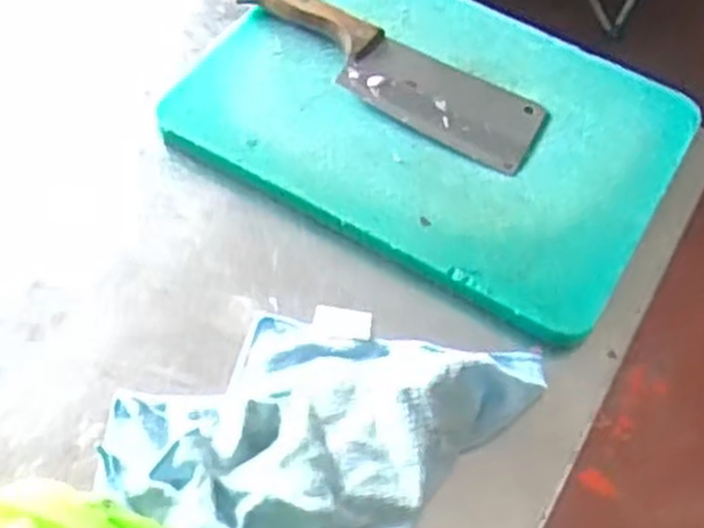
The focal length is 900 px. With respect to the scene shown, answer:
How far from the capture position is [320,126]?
73.4cm

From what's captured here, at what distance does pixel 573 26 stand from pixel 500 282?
1.459m

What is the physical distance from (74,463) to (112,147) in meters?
0.269

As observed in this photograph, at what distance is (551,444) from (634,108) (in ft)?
1.057

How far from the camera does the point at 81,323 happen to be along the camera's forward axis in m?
0.636

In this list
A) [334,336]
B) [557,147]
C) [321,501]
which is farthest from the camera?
[557,147]

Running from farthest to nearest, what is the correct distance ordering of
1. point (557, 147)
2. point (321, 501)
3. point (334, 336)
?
point (557, 147), point (334, 336), point (321, 501)

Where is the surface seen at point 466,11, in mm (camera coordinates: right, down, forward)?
(104, -231, 837)

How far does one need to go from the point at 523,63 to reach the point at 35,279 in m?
0.453

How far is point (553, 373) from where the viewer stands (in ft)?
2.169

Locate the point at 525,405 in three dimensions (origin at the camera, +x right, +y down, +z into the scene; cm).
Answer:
(12.1, 9.9, 62.8)

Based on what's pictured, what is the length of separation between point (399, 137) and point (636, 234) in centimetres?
20.1

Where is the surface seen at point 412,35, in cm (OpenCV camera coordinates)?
(5.4, -20.4, 81.5)

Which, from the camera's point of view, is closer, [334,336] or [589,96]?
[334,336]

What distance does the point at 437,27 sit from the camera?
0.823 meters

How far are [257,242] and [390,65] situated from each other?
20.5 centimetres

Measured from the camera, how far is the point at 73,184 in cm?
70.2

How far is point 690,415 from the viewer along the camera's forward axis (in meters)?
1.500

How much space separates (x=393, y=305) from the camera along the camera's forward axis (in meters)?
0.677

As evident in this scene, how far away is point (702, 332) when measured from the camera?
1521 millimetres

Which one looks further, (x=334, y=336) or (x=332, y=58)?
(x=332, y=58)

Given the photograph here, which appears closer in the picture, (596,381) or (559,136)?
(596,381)

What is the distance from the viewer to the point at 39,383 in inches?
23.82
